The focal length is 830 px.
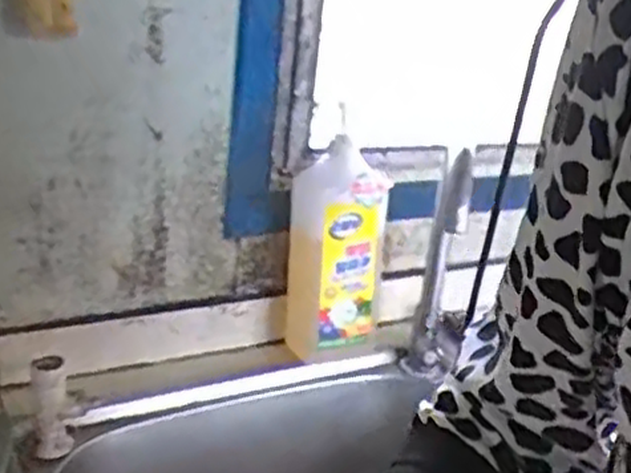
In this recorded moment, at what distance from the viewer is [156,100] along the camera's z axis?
33.67 inches

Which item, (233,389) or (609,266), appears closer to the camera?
(609,266)

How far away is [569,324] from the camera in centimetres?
31.7

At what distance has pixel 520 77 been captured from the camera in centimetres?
103.6

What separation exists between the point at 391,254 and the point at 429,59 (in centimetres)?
26.2

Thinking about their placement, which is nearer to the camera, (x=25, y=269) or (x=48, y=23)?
(x=48, y=23)

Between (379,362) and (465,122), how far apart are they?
316mm

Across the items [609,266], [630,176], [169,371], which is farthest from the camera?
[169,371]

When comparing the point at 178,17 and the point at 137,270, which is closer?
the point at 178,17

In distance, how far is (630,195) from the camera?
0.834 ft

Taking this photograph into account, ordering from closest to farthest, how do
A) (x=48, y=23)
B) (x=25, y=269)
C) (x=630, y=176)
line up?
(x=630, y=176) < (x=48, y=23) < (x=25, y=269)

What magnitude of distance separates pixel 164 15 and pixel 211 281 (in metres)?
0.32

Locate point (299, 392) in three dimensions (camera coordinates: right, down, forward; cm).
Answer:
(-1.9, 18.5, 98.0)

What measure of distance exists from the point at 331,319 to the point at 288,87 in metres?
0.27

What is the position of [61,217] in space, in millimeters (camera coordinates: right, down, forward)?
(-268, -20, 877)

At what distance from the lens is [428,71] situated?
38.37 inches

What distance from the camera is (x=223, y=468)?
93.8 centimetres

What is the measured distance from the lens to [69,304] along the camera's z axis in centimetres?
90.8

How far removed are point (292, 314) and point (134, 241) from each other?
0.708 feet

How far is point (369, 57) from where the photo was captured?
924 mm

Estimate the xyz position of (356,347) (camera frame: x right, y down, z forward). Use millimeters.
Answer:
(50, 134, 993)

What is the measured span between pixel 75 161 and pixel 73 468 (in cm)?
31.2

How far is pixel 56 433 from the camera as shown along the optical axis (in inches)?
32.07
